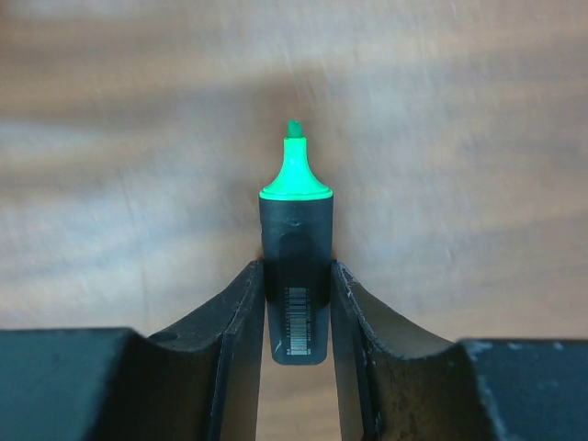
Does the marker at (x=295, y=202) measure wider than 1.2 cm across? Yes
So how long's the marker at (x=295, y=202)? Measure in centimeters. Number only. 9.7
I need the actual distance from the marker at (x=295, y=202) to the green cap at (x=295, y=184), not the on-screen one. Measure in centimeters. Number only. 0.7
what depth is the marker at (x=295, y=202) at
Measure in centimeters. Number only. 12.7
